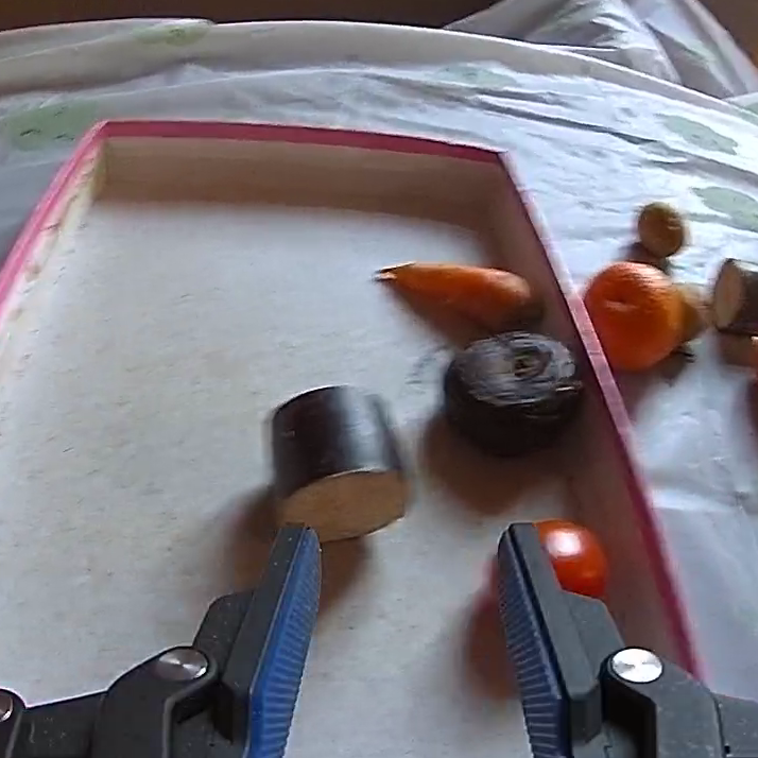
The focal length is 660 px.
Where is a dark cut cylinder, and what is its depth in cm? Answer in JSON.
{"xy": [336, 459], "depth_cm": 15.1}
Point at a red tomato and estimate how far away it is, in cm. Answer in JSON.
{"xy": [575, 555], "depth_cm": 15.5}
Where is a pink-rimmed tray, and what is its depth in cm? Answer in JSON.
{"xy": [156, 369], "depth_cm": 20.2}
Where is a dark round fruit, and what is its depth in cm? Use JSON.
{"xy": [512, 391], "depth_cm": 19.1}
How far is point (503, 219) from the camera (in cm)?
27.6
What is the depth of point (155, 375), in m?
0.201
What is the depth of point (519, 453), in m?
0.196
